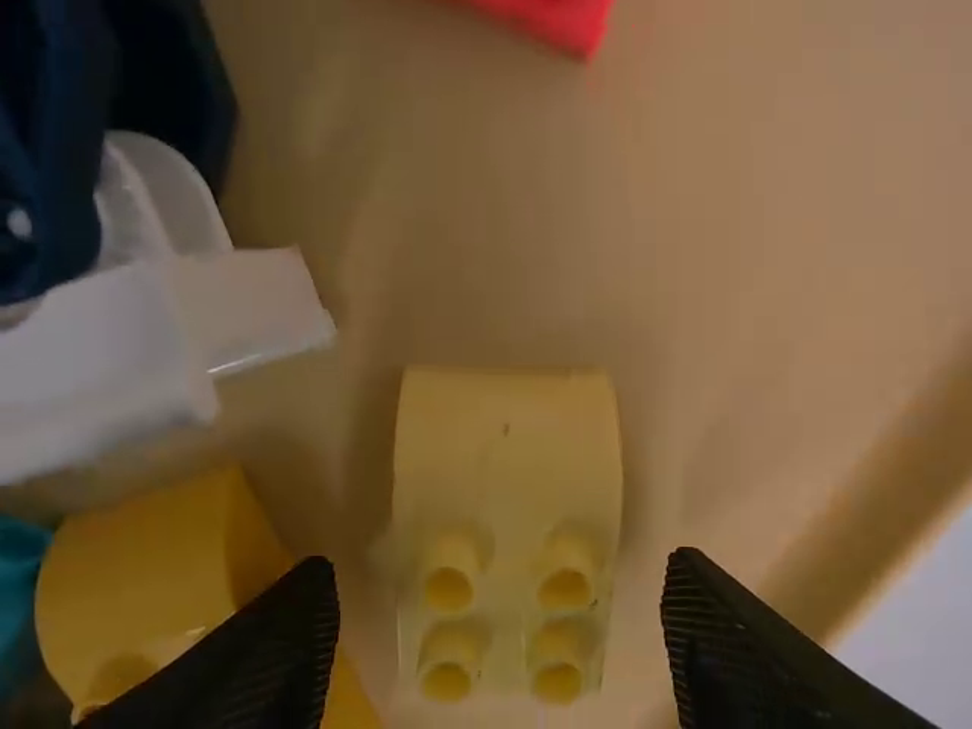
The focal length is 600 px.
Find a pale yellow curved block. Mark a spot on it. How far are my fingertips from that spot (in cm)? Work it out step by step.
Where the fingertips would meet: at (502, 585), depth ≈ 9.5 cm
Pale yellow curved block: at (508, 517), depth ≈ 8.2 cm
Ahead = object depth - fingertip depth = 8.2 - 9.5 = -1.3 cm
Right of the fingertips ≈ 0.1 cm
Down from the fingertips ≈ -1.4 cm
Straight-line distance = √(ahead² + right² + down²) = √((-1.3)² + 0.1² + (-1.4)²) = 1.9 cm
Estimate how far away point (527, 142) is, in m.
0.084
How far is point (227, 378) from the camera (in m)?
0.096
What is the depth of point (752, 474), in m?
0.103
